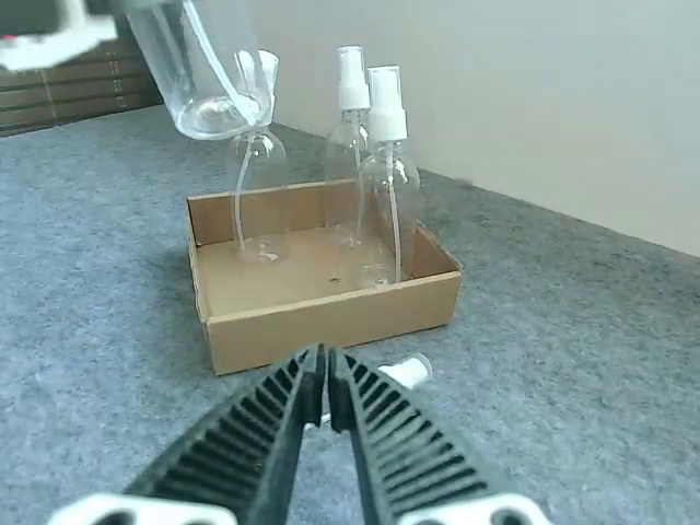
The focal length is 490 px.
pixel [513, 137]/pixel [191, 418] closer to camera: pixel [191, 418]
pixel [220, 175]/pixel [286, 79] closer to camera: pixel [220, 175]
pixel [328, 334] z distance from camera: 11.2in
pixel [468, 167] distance to camera: 19.7in
pixel [479, 314] z-depth: 13.1in
